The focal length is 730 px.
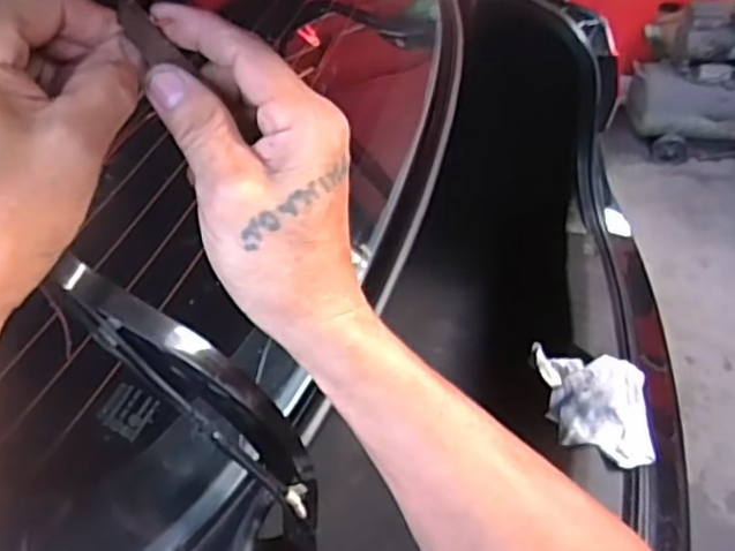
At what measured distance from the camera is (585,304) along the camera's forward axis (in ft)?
3.901

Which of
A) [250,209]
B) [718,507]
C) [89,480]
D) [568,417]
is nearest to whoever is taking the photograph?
[250,209]

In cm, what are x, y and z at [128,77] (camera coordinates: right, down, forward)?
(-9.5, -7.9, 28.9)

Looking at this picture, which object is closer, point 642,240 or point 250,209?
point 250,209

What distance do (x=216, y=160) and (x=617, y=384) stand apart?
89.1 cm

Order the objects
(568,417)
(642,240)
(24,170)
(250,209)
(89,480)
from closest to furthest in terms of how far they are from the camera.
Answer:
(24,170), (250,209), (89,480), (568,417), (642,240)

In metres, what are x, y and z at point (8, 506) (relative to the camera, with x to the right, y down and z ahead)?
(-0.312, 0.201, 0.634)

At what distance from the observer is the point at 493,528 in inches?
12.39

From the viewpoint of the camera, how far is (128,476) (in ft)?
2.253

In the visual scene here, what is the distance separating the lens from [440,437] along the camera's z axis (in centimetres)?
32.2

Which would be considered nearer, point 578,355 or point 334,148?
point 334,148

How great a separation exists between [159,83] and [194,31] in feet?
0.089

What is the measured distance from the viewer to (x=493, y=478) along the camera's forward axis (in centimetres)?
32.3

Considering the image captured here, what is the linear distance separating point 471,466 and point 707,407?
1767 mm

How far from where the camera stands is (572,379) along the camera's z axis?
109.4 centimetres

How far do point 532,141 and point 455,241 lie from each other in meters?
0.274

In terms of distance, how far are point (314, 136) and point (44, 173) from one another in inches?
4.02

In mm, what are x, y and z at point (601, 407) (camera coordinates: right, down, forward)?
(334, 188, 1038)

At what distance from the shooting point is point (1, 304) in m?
0.265

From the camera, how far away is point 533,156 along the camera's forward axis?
140.4 cm

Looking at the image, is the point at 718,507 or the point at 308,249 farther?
the point at 718,507

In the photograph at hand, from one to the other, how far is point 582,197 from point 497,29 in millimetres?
353

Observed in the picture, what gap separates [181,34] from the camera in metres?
0.309
